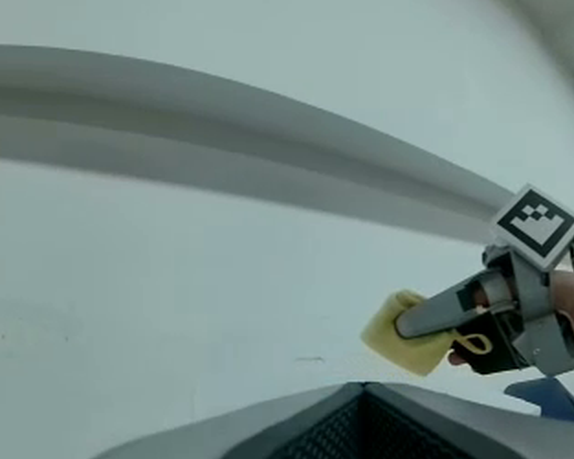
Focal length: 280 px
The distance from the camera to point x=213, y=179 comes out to 62.1 centimeters.
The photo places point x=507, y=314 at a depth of 18.1 centimeters.
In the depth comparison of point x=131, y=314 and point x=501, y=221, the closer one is point x=501, y=221.
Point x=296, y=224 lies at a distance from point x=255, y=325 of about 24.8 centimeters.
